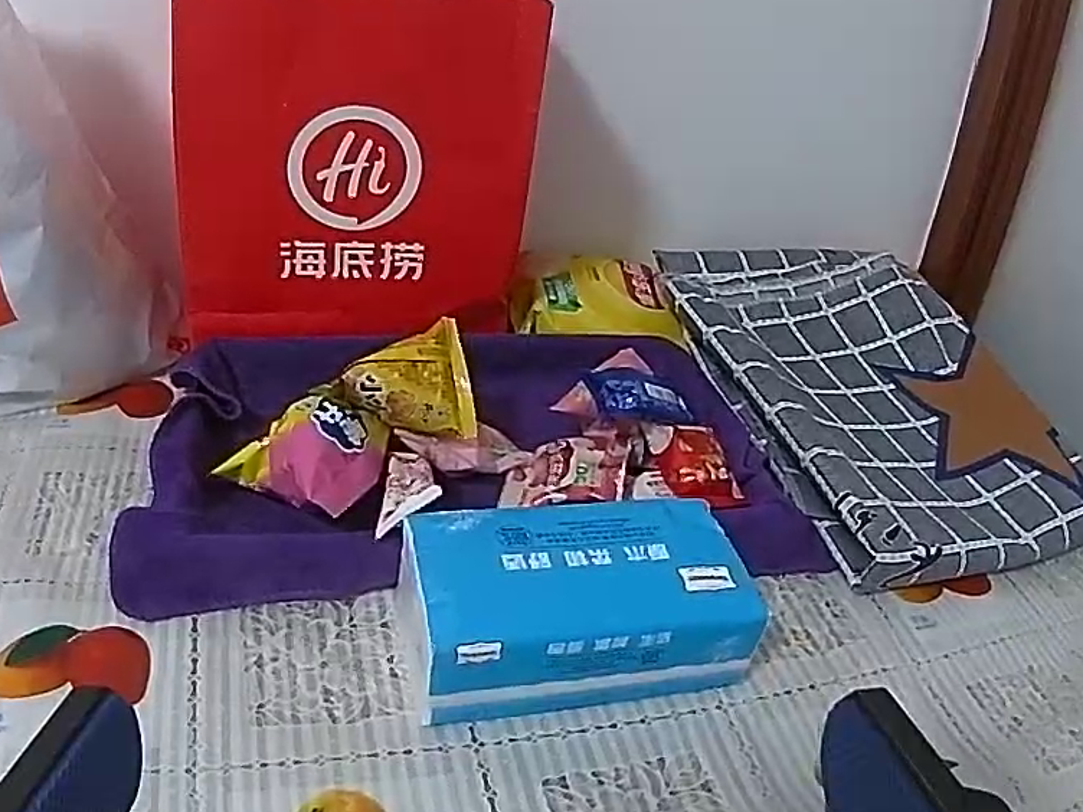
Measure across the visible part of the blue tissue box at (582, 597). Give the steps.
Actual size: about 9.4 cm
Edge pixels: (571, 505), (595, 705)
Size in the image = sqrt((595 - 571)^2 + (705 - 505)^2) = 201 px
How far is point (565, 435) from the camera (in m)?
0.572
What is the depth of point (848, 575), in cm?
47.6
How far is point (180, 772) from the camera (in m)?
0.344
